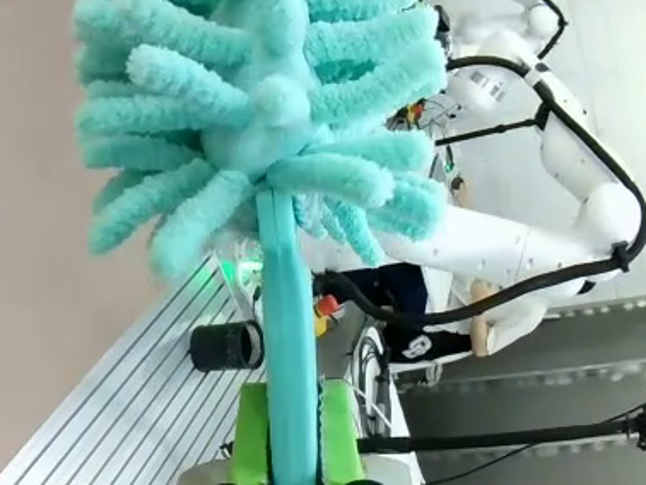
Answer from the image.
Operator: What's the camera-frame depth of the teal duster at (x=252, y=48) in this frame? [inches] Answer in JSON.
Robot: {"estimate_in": 4.9}
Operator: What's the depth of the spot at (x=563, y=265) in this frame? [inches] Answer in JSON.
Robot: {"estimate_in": 36.5}
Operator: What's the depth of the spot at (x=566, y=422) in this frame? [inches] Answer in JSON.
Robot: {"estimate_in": 128.1}
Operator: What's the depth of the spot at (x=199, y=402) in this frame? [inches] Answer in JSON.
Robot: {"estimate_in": 39.0}
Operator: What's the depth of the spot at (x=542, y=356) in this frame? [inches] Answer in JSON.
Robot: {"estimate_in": 149.8}
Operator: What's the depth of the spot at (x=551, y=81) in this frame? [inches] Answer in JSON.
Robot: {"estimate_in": 42.9}
